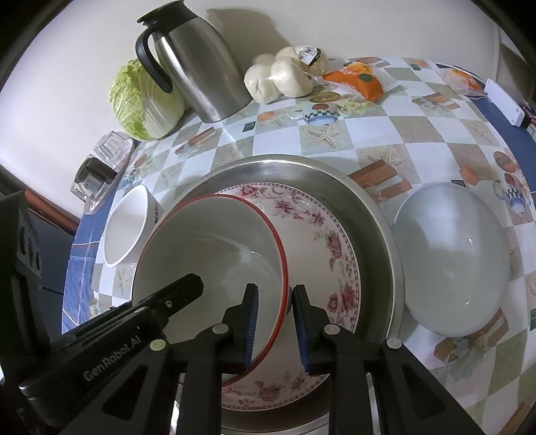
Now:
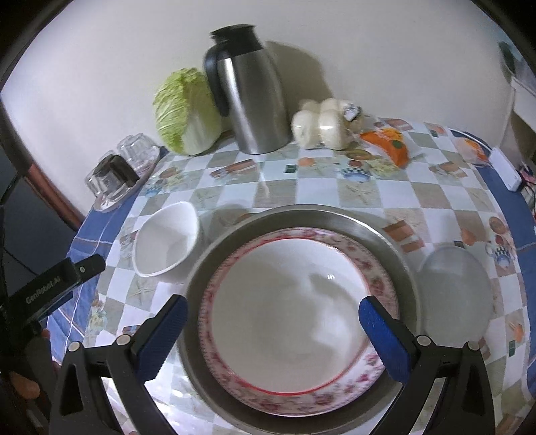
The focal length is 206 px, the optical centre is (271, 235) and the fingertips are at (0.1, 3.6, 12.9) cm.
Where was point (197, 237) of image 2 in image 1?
[148, 217]
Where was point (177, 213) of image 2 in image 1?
[134, 198]
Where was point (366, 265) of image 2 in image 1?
[318, 218]
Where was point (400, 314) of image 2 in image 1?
[364, 283]
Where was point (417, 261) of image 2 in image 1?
[396, 209]
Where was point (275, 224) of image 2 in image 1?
[216, 187]
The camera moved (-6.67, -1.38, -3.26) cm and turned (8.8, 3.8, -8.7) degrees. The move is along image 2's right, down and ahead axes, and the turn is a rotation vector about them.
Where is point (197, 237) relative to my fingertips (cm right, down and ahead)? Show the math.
Match in image 1: (148, 217)
Lens distortion: too large to triangulate
Estimated depth ~ 22.7 cm
Right of the camera ~ -8.6 cm
Down from the camera ~ 0.1 cm
From the fingertips = (right, down, depth) - fingertips = (-8.6, 0.1, 22.7) - (0.1, 3.6, 12.9) = (-8.7, -3.5, 9.8) cm
Would the fingertips close on that exact spot? no
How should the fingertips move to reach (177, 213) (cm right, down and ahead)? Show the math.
Match in image 1: (134, 198)
Lens distortion: too large to triangulate
Estimated depth ~ 27.8 cm
Right of the camera ~ -13.8 cm
Down from the camera ~ -3.3 cm
From the fingertips = (right, down, depth) - fingertips = (-13.8, -3.3, 27.8) - (0.1, 3.6, 12.9) = (-13.9, -6.9, 14.9) cm
Would the fingertips close on that exact spot? no
